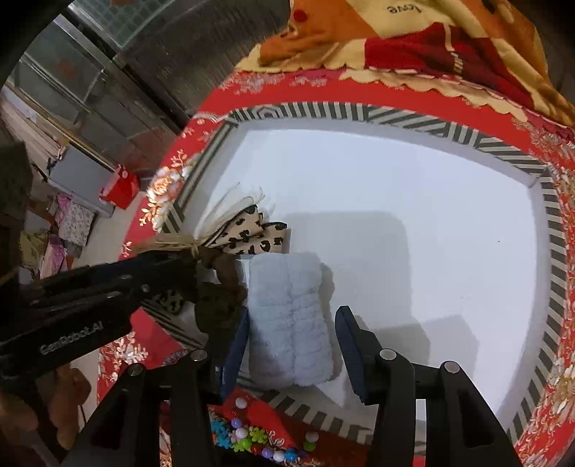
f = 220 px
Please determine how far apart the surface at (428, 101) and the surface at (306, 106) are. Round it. 15 cm
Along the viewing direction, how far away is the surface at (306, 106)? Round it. 19 cm
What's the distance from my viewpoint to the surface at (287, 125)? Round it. 22 cm
